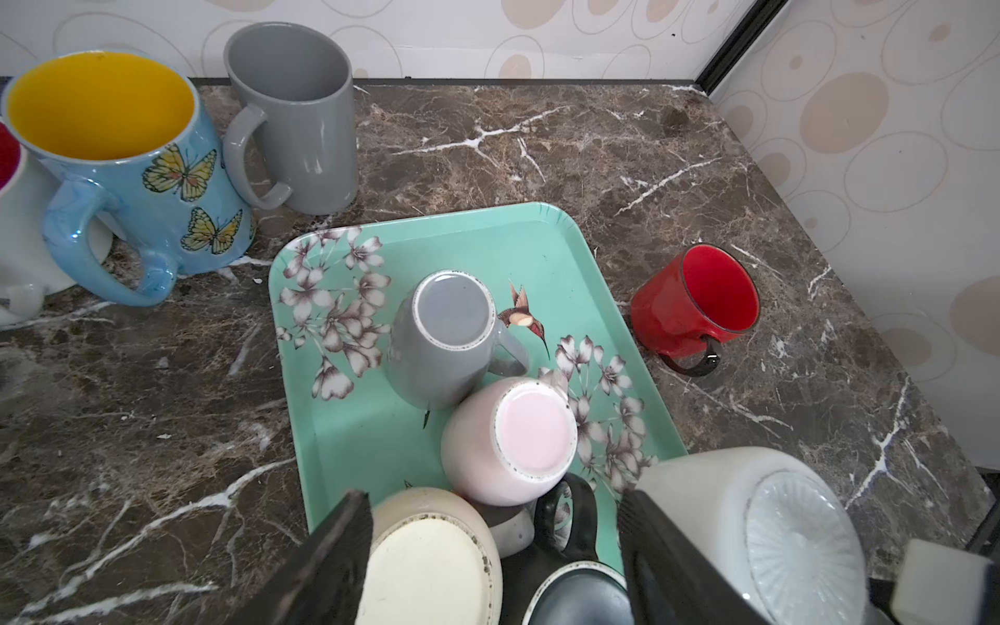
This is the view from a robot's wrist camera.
1. Please say if the red mug at (696, 307) is on the left or right of the tool.
1. right
2. left
1.
2. Is the separation between the tall grey mug at (286, 63) and the tool tip below 70 cm?
1. Yes
2. No
1.
3. Tell me whether the jaws would still fall short of the pink mug at (508, 439) once pushed 4 cm along their axis.
1. No
2. Yes
2.
4. Check the distance from my fingertips to the green tray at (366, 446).
1. 14.1 cm
2. 20.0 cm
2.
5. How far do I need to slide sideways to line up with the pink mug at (508, 439)?
0.7 cm right
